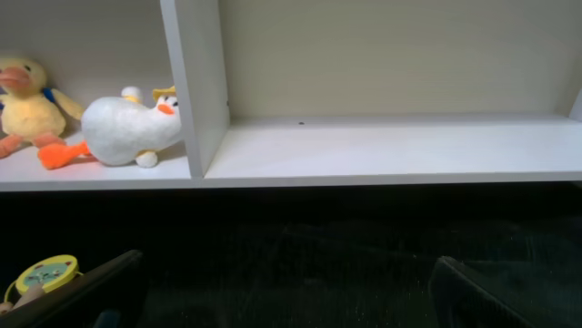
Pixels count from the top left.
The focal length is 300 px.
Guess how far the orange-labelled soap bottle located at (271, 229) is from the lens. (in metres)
This image doesn't seem to have an orange-labelled soap bottle in it.
